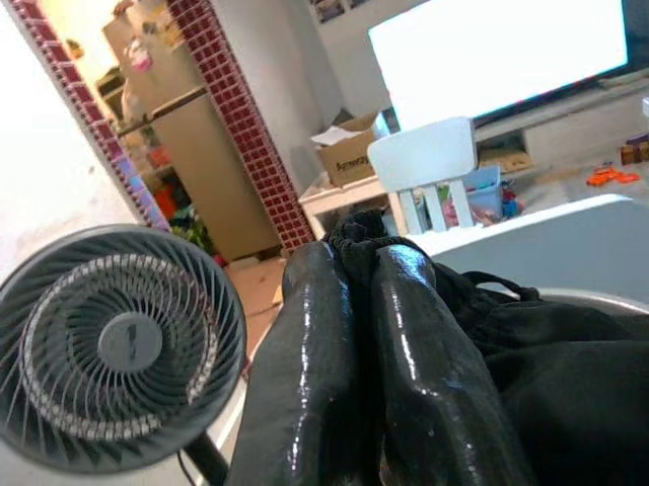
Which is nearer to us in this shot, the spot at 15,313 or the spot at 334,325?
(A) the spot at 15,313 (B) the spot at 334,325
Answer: B
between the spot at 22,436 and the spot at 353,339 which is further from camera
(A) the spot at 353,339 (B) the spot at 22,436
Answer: B
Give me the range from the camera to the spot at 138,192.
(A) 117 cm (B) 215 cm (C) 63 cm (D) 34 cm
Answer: A
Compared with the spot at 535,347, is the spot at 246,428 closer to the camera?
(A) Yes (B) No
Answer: A
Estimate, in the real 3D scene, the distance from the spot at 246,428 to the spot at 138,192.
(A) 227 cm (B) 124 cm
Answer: B
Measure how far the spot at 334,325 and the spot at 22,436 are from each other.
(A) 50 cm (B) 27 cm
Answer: A
